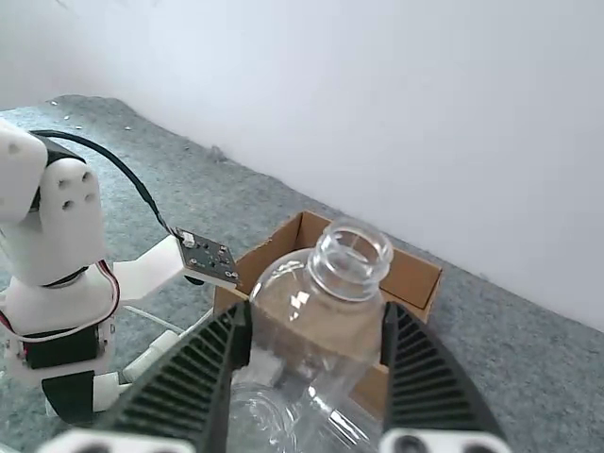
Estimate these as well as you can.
The camera sees the spot at pixel (508,243) at a depth of 475mm.
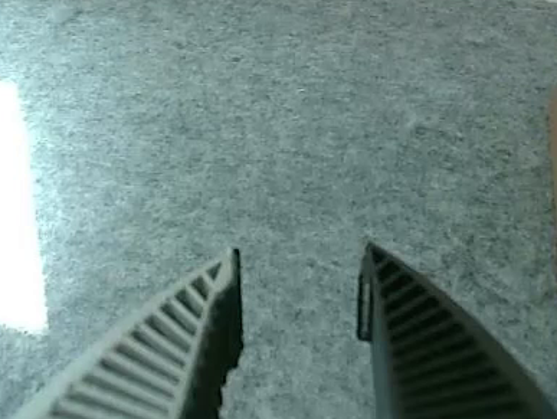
The camera sees the spot at pixel (527,10) at a depth of 453mm.
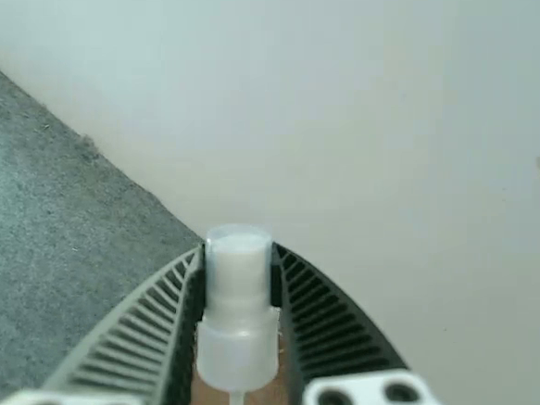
The camera sees the spot at pixel (79,234) at a depth of 393mm.
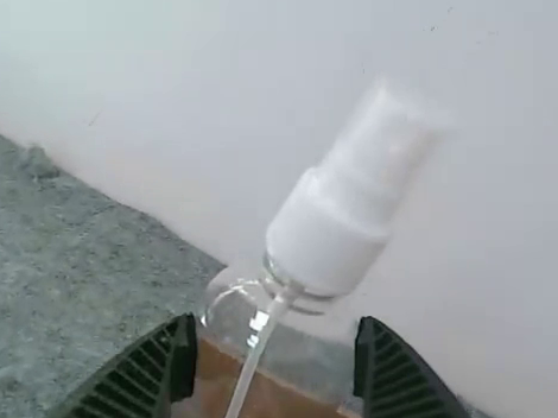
The camera sees the spot at pixel (30,273) at a depth of 306mm.
